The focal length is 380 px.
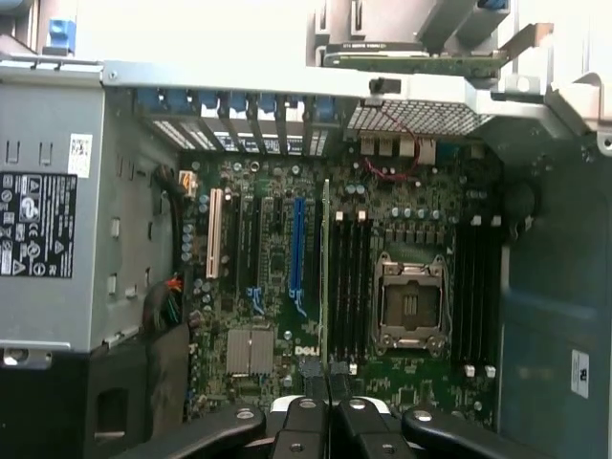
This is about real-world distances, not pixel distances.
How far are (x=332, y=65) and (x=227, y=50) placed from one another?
130 mm

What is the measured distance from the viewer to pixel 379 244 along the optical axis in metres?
0.38

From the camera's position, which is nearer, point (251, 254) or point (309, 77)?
point (309, 77)

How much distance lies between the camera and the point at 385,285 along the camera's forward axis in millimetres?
371

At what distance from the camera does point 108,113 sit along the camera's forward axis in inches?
9.28

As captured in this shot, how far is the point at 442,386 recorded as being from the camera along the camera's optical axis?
0.38 meters

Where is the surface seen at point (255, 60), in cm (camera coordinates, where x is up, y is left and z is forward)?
(18.4, 5.2, 39.8)

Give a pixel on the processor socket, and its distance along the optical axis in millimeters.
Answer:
[410,300], 376 millimeters

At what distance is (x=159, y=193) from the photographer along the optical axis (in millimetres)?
331

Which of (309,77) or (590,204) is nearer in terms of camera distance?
(309,77)

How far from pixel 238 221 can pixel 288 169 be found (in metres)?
0.07

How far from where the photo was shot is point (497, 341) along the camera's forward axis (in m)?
0.38

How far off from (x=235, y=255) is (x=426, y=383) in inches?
9.07

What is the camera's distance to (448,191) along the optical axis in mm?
383

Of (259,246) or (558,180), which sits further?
(259,246)

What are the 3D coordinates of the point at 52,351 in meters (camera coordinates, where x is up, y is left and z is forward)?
(-0.072, 0.154, 0.227)

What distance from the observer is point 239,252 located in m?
0.37

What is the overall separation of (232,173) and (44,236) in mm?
185
